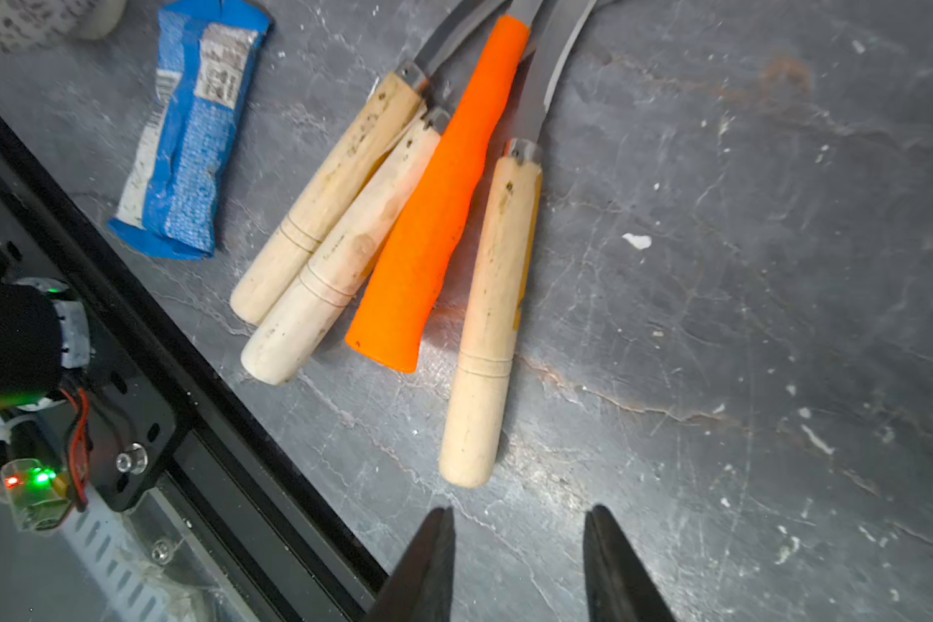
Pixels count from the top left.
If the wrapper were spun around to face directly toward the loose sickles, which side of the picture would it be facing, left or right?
Right.
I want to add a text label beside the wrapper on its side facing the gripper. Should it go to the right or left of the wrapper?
Right.
